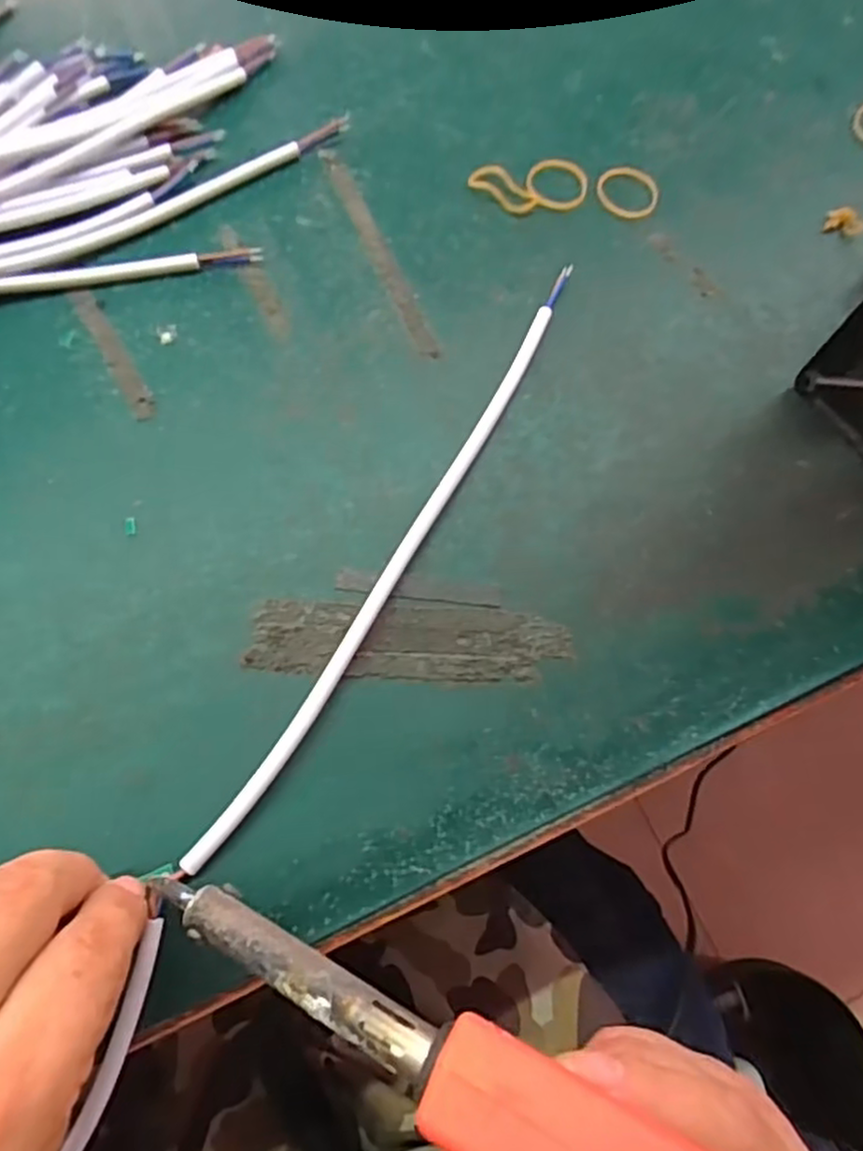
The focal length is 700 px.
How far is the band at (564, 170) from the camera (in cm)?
34.8
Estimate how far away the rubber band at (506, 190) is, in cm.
34.4
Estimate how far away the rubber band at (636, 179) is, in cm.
34.7
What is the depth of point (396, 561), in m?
0.27
